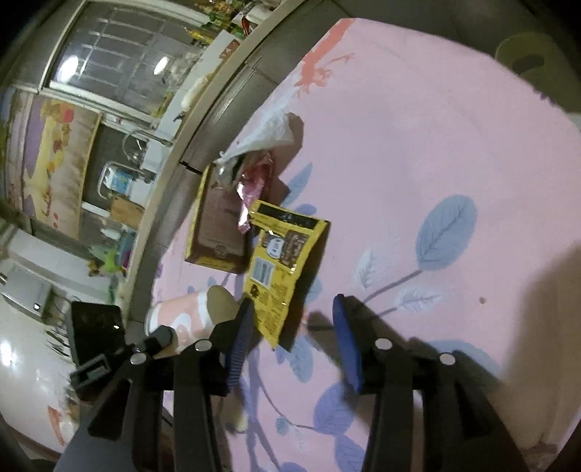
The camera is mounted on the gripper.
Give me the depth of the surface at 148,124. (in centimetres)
About 92 cm.
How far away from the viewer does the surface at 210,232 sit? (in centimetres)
The camera is 20 cm from the surface at 210,232.
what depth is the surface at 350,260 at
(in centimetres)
Its depth is about 12 cm.
